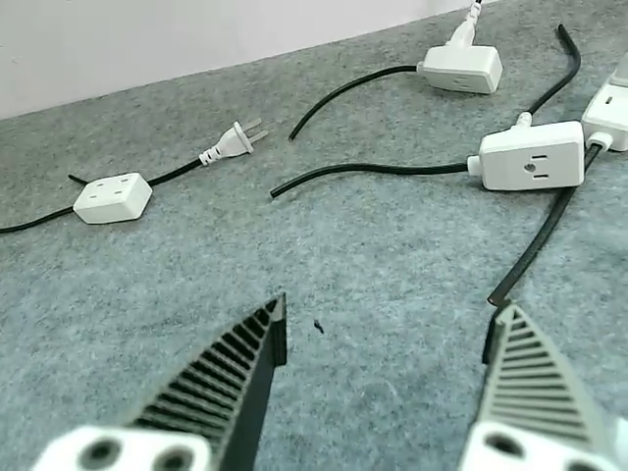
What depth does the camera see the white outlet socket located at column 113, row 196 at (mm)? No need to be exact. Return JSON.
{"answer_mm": 331}

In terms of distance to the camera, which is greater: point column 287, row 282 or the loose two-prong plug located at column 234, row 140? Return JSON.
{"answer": "loose two-prong plug located at column 234, row 140"}

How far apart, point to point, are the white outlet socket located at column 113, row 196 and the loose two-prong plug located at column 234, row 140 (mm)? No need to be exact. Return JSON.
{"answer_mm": 103}

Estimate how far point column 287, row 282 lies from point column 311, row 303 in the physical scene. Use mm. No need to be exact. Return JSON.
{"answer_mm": 24}

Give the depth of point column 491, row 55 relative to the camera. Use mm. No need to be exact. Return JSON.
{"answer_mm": 319}

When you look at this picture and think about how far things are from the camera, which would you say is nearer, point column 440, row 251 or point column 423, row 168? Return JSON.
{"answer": "point column 440, row 251"}

